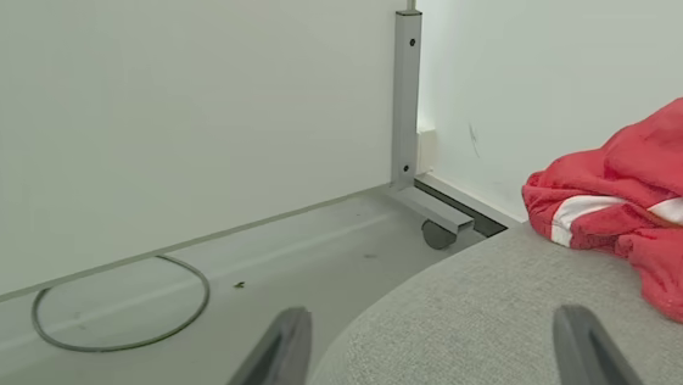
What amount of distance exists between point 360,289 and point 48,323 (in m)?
0.461

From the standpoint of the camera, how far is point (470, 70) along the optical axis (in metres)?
1.067

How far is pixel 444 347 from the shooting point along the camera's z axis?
321 mm

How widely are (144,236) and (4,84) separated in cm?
25.6

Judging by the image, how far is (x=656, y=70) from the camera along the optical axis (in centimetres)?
79.6

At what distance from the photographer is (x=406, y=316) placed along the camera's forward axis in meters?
0.353

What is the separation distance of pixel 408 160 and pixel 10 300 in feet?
2.216

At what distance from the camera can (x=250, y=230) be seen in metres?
1.058

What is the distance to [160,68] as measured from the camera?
82.9 cm

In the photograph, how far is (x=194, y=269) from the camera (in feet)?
3.272

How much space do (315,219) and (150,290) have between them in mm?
331

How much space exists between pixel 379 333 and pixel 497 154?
762 millimetres

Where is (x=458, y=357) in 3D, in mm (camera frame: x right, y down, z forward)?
(64, 90, 312)

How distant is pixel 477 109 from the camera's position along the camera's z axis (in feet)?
3.509

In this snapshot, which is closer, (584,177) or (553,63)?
(584,177)

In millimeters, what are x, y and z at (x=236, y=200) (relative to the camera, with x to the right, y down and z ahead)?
(-160, 15, 959)

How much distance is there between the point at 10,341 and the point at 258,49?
1.739 ft

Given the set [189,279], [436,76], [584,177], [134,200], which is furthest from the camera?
[436,76]

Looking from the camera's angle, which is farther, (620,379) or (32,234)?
(32,234)

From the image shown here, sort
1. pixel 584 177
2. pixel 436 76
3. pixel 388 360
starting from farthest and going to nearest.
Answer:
pixel 436 76 → pixel 584 177 → pixel 388 360

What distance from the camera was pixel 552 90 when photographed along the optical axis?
93.6 centimetres

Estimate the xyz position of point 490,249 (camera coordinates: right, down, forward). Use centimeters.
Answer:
(10.5, 3.9, 41.1)
